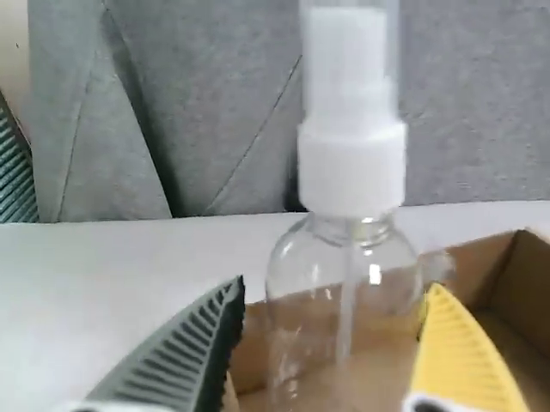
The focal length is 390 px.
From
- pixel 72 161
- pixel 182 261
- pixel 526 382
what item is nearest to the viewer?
pixel 526 382

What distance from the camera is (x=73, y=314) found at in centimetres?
20.5

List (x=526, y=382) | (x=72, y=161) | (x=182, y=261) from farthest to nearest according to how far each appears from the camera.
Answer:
1. (x=72, y=161)
2. (x=182, y=261)
3. (x=526, y=382)

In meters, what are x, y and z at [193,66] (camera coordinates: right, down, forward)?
(-0.054, -0.093, 0.256)

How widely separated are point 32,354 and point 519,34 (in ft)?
1.066

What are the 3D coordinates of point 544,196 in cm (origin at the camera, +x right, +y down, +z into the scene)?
(20.7, -0.9, 29.9)

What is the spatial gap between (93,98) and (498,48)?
0.265m

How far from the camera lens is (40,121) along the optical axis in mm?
273

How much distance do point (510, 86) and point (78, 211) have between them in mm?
318

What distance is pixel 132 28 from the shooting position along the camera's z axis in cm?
24.6

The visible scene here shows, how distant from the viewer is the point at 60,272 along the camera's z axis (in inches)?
9.12

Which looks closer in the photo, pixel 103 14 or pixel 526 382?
pixel 526 382

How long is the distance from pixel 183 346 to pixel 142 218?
218mm

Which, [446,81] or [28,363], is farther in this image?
[446,81]

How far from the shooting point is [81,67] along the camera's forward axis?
0.253 m

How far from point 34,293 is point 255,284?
0.124 m

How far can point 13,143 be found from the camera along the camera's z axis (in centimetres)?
85.5

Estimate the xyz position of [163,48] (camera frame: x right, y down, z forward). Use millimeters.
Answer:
(-72, -103, 252)

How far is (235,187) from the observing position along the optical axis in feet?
1.007

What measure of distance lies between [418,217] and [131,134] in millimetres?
212

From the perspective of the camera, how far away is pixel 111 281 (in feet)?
0.737

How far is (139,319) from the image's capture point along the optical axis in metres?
0.201
